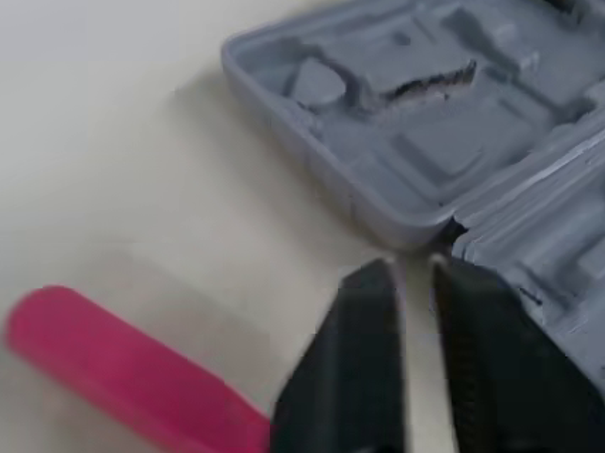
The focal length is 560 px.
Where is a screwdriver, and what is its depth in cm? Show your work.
Pixel: (120, 375)
Edges: (122, 420), (167, 347)
Size in the image = √((167 - 122)² + (420 - 347)²) = 86 px
True size ≈ 1.9 cm
Distance = focal length × true size / size in the image = 560 × 1.9 / 86 = 12.4 cm
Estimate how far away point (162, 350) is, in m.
0.137
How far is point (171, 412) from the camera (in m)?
0.128
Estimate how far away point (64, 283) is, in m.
0.157
